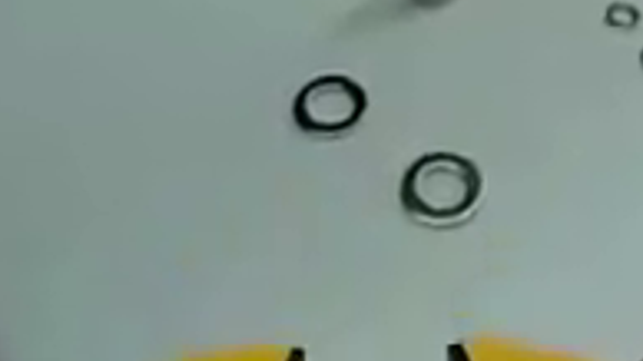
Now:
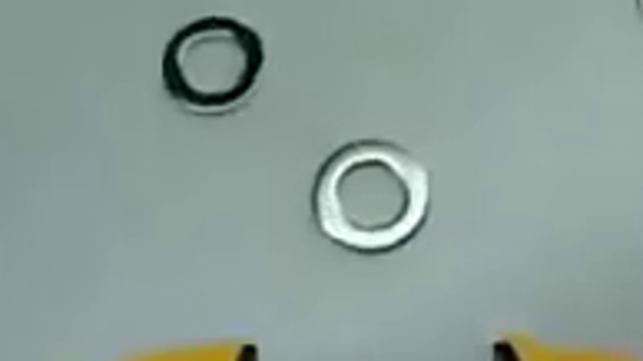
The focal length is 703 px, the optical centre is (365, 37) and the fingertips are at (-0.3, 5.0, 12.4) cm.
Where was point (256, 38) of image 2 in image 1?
[360, 89]
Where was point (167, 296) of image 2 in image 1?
[287, 263]
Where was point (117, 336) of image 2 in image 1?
[243, 305]
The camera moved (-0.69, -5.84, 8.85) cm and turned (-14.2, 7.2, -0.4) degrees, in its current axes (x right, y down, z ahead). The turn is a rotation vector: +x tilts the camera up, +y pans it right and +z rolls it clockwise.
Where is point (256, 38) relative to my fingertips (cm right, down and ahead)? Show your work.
Match in image 1: (360, 89)
Lens distortion: small
With the camera's turn undone = (360, 89) rotated by (14.2, -7.2, 0.4) degrees = (270, -87)
Parallax in y = -87 - 38 = -125 px
Pixels from centre = -87 - 37 = -124 px
Depth = (focal length × move down - pixels from centre × move ahead) / parallax = (703 × (-5.84) - (-124) × 8.85) / (-125) = (-4105.52 - (-1097.4)) / (-125) = -3008.12 / (-125) = 24.1 cm
Right of the camera = (x - centre x) × depth / focal length = (256 - 365) × 24.1 / 703 = -3.7 cm
Down from the camera = (y - centre y) × depth / focal length = (38 - 37) × 24.1 / 703 = 0.0 cm
From the fingertips = (right, down, depth) - fingertips = (-3.7, 0.0, 24.1) - (-0.3, 5.0, 12.4) = (-3.4, -5.0, 11.7) cm
Is that point where the fingertips would close? no
